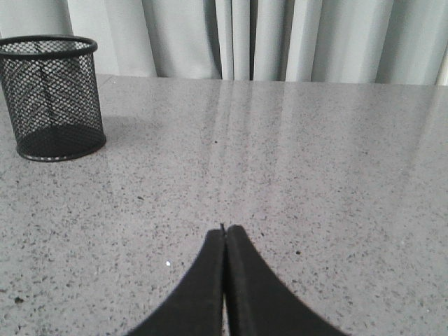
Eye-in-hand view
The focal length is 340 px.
(1) how far left right up down to get on the bucket at (52,97)
Solution: The lateral and vertical move bringing the gripper in line with the bucket at (52,97) is 145 mm to the left and 18 mm up.
(2) Tell me the along-axis distance from the gripper's tips to the bucket at (52,97).
Solution: The approach depth from the fingertips to the bucket at (52,97) is about 195 mm.
